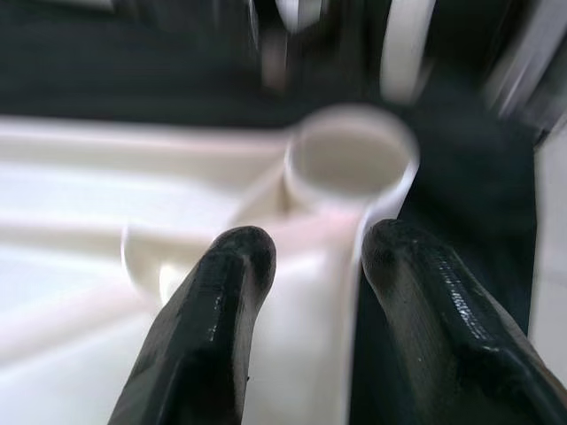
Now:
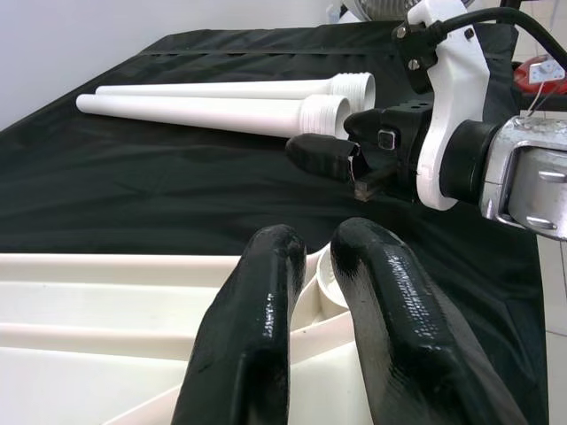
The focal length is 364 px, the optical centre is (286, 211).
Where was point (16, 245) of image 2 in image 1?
out of view
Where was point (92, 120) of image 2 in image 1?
out of view
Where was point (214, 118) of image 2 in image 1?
out of view
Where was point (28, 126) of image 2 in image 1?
out of view
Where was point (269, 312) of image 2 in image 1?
on the gripper
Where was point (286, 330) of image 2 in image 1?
on the gripper
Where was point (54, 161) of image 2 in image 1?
out of view
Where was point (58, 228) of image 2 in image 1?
out of view
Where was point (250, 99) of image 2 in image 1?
out of view
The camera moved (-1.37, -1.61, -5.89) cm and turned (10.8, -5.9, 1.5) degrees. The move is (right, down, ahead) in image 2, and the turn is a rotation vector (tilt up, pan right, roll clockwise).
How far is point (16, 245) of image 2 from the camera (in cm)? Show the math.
In image 1: out of view, so can't triangulate
Depth ≈ 33.1 cm
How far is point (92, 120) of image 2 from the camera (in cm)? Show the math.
In image 1: out of view, so can't triangulate
Depth ≈ 51.0 cm
